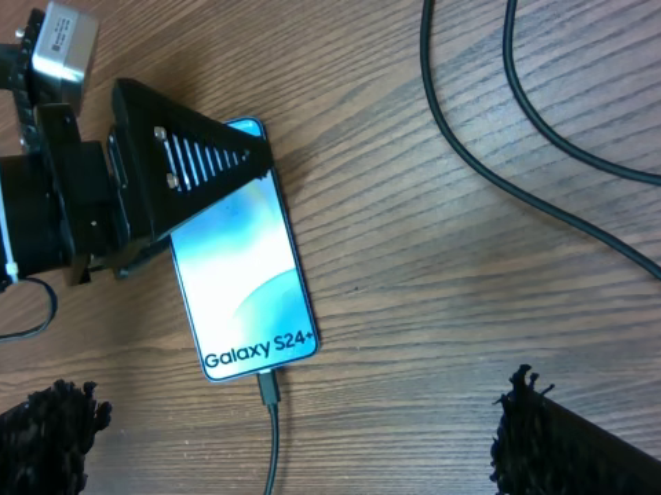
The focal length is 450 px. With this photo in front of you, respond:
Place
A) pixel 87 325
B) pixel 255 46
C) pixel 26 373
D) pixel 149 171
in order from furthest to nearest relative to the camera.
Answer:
pixel 26 373 → pixel 87 325 → pixel 255 46 → pixel 149 171

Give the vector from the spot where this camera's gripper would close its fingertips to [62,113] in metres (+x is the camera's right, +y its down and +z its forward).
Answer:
(-0.109, -0.092, 0.089)

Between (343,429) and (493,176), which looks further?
(343,429)

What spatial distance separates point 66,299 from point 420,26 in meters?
0.346

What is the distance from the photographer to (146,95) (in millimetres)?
184

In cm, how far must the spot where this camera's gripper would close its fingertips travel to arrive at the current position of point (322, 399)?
21.1

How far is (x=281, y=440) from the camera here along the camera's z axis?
0.311 meters

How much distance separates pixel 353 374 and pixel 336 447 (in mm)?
54

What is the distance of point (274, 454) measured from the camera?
12.03 inches

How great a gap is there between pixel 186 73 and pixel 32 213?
163mm

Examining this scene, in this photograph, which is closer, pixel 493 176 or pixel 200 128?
pixel 200 128

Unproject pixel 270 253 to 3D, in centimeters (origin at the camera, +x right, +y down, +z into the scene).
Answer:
(-3.9, 0.4, 28.8)

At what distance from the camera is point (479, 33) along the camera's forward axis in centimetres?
24.0

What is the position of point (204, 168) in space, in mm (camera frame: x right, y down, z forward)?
(-59, -37, 204)

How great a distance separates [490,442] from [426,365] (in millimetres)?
55

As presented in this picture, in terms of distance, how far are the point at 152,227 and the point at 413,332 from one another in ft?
0.536

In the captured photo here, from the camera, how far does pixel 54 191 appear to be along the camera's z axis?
0.606 ft

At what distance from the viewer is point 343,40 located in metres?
0.265

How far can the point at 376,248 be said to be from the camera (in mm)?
272

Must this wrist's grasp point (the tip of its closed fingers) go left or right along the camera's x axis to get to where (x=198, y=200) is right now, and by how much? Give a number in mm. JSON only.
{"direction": "left", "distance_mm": 52}

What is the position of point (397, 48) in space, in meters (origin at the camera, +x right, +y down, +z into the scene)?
(0.038, -0.113, 0.255)

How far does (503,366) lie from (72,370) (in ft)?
1.142

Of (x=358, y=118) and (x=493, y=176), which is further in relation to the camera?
(x=358, y=118)

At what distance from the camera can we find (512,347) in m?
0.252

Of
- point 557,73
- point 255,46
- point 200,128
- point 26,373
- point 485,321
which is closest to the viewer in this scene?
point 200,128

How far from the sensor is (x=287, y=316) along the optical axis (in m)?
0.289

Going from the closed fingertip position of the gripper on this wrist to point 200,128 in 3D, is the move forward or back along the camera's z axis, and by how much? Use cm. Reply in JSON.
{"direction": "forward", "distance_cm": 10.8}
